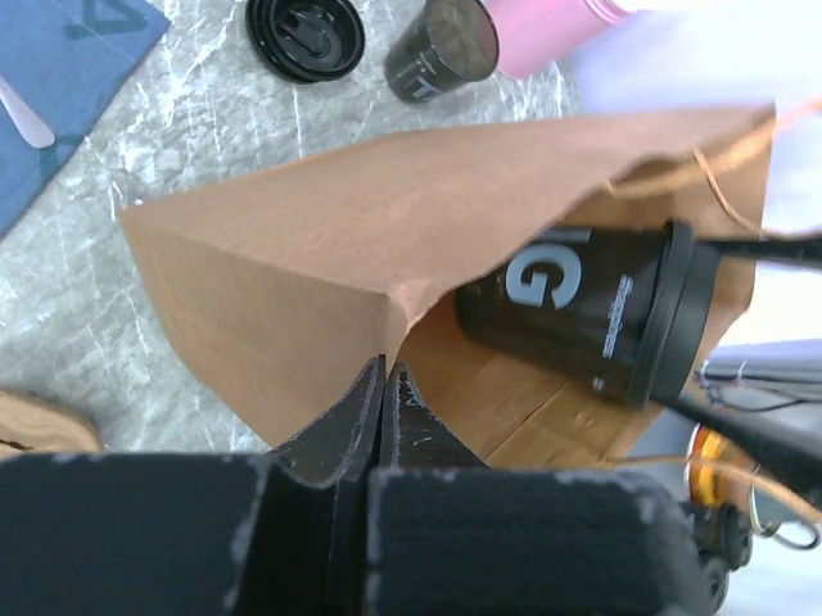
### If this photo were rotated 180 degrees, which side would the soft blue cloth placemat near column 69, row 51 be on, left or right?
[a] right
[b] left
[a] right

### With 12 o'clock as straight ahead, which is closer to the direction of the metal spoon near column 35, row 131 for a viewer in front of the camera looking back at it: 9 o'clock or 3 o'clock?
[a] 3 o'clock
[b] 9 o'clock
[a] 3 o'clock

### Say the soft blue cloth placemat near column 69, row 51 is blown leftward. Does it drift toward the middle or the edge of the image?
[a] the edge
[b] the middle
[a] the edge

